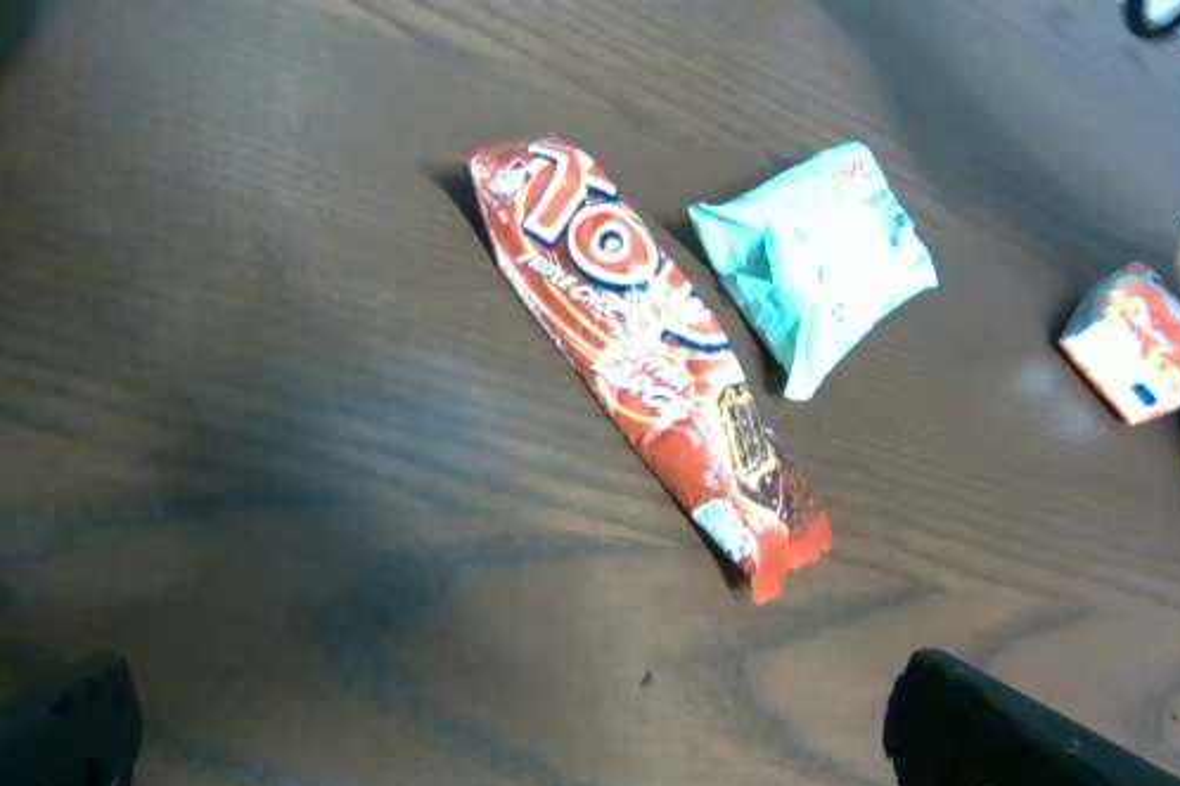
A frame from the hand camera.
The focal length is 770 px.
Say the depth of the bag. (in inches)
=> 13.7 inches
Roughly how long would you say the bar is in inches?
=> 6.4 inches
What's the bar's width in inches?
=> 1.7 inches
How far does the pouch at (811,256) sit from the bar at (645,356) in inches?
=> 3.6 inches
